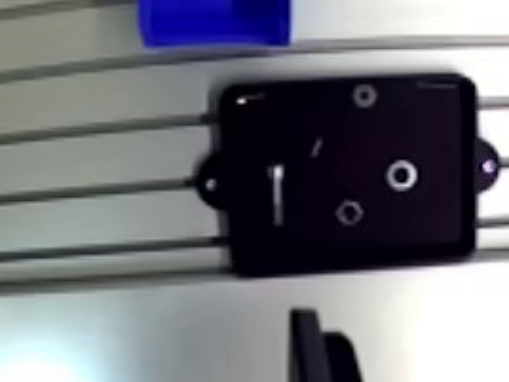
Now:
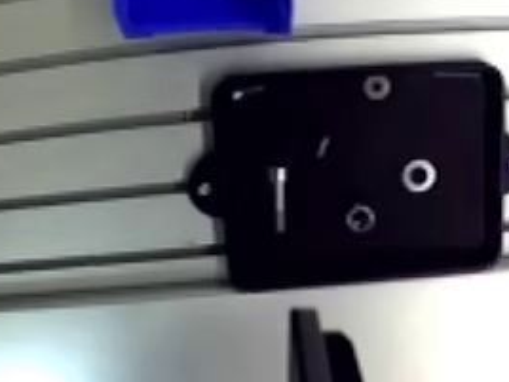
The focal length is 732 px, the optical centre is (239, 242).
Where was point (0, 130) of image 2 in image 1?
[29, 128]
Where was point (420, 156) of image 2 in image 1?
[403, 157]
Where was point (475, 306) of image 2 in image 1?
[454, 296]
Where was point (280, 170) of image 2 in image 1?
[277, 167]
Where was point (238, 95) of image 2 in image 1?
[242, 101]
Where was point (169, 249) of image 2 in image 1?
[178, 239]
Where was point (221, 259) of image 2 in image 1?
[224, 249]
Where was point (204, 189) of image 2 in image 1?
[210, 184]
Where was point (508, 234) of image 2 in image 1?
[482, 230]
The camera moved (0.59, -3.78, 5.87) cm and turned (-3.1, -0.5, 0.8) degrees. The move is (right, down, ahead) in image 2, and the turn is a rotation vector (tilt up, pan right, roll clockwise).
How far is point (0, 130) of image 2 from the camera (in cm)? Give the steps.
Match in image 1: (29, 128)
Lens distortion: too large to triangulate
Estimated depth ≈ 49.8 cm
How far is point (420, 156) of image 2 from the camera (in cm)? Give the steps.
Match in image 1: (403, 157)
Lens distortion: too large to triangulate
Estimated depth ≈ 49.7 cm
